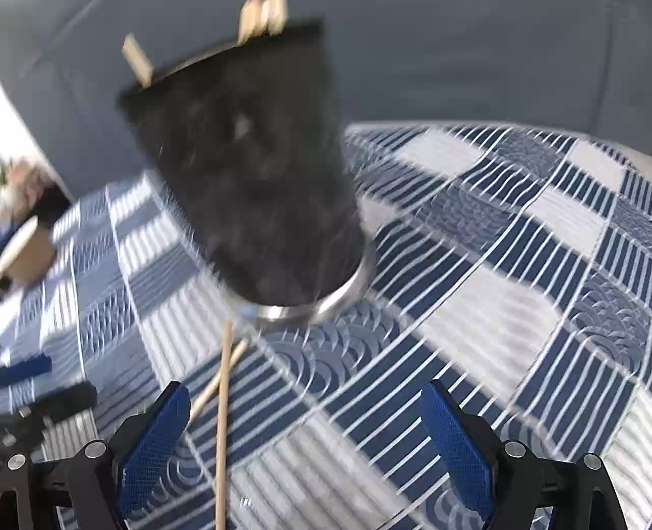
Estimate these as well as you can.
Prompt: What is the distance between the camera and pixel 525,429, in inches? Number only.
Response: 5.0

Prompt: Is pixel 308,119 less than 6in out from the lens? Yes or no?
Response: yes

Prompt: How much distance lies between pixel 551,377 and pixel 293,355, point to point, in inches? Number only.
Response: 6.3

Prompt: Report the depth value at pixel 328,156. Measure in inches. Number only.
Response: 5.5

